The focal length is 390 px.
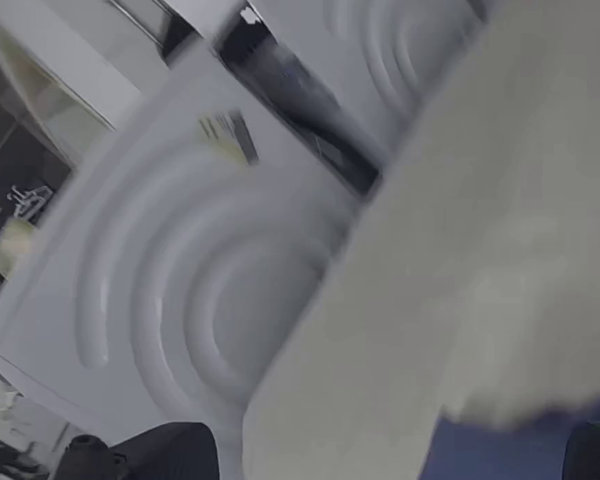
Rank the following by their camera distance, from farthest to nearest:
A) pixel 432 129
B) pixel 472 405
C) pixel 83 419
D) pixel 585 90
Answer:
pixel 432 129 > pixel 83 419 > pixel 585 90 > pixel 472 405

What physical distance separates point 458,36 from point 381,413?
3.015 feet

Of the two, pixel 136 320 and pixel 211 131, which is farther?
pixel 211 131

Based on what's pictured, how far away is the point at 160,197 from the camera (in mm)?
554

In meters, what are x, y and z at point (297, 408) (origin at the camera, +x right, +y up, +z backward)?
(-0.008, -0.189, -0.419)

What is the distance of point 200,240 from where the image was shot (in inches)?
22.93

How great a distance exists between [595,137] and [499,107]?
0.17 metres

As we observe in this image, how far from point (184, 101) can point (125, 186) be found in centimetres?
15.5

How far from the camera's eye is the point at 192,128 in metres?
0.57

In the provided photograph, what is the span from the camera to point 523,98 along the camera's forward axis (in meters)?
0.41

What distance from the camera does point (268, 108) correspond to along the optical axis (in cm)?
64.4

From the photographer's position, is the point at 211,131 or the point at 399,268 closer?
the point at 399,268

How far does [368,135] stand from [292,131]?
0.16 m

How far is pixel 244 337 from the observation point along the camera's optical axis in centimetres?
61.0

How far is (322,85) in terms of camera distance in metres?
0.68

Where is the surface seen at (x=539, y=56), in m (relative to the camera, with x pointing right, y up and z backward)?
(0.321, 0.267, -0.441)

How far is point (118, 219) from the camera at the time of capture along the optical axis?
52.3cm

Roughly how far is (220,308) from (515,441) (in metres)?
0.47

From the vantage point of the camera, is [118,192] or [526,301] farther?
[118,192]

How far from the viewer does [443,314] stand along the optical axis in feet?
1.09

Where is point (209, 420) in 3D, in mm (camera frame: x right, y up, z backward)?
(-148, -268, -551)

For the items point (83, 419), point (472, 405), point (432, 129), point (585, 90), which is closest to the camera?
point (472, 405)

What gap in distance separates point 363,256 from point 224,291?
0.23m
